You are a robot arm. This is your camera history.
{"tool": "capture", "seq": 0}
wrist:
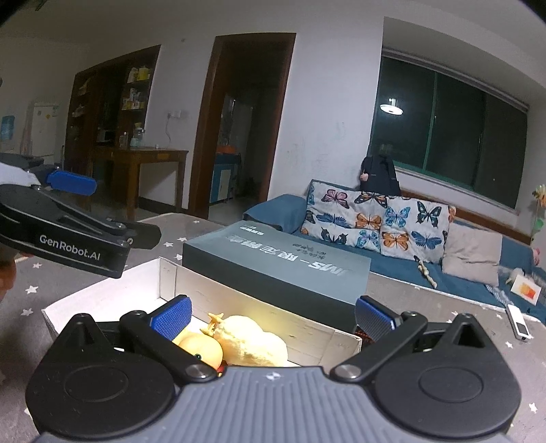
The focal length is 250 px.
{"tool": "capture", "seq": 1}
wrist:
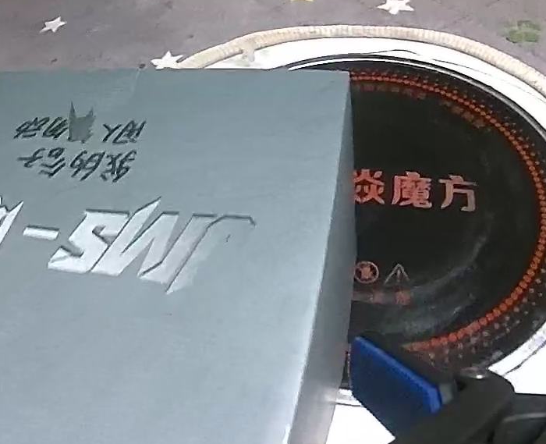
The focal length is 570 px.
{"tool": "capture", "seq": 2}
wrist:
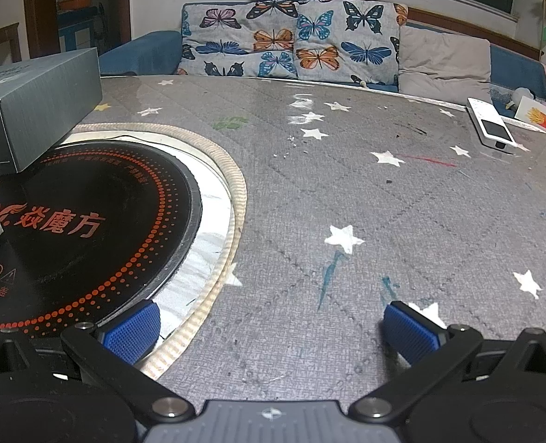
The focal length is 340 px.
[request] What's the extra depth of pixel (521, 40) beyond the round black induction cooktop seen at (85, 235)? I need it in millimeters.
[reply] 1762 mm
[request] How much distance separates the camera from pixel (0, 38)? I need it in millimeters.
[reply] 1548 mm
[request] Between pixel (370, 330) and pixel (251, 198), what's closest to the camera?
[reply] pixel (370, 330)
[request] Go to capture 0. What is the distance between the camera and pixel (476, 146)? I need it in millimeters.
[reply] 2040 mm
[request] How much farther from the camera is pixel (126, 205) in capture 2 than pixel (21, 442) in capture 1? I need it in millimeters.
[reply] 74 mm
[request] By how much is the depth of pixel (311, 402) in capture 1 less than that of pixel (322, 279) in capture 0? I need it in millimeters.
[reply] 166 mm
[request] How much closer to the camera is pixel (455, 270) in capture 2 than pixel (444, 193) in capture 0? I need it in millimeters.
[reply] 1995 mm
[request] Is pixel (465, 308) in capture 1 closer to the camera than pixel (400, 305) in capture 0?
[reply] yes
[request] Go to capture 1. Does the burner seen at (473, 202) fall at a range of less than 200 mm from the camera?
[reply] no
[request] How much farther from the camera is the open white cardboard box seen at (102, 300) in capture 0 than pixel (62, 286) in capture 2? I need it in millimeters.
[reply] 75 mm
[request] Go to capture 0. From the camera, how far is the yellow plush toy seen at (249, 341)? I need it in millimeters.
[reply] 229 mm
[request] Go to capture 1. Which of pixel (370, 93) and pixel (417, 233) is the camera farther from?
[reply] pixel (370, 93)
